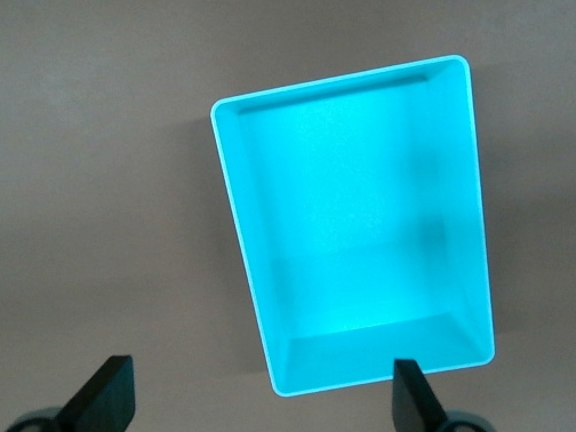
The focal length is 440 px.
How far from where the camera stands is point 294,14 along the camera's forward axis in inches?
16.59

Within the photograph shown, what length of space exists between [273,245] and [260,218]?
34mm

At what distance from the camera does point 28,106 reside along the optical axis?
1.466 ft

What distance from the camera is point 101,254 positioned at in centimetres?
48.5

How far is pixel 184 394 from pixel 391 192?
33.5 centimetres

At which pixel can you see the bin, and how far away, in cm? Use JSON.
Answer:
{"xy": [242, 229], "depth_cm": 38.9}

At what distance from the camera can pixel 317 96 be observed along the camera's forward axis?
426 millimetres

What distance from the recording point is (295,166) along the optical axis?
0.46m

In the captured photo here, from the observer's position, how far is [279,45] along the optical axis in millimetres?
429

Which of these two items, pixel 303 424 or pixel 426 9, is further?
pixel 303 424

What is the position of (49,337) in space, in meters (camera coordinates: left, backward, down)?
(0.273, -0.512, 0.140)

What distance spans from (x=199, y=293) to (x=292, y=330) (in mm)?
112

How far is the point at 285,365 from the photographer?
1.487 feet

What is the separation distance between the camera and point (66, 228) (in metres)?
0.48

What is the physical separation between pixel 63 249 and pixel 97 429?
408 millimetres

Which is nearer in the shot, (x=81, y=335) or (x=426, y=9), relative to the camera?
(x=426, y=9)

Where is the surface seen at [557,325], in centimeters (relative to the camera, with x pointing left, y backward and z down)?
(-30.3, -49.0, 12.3)
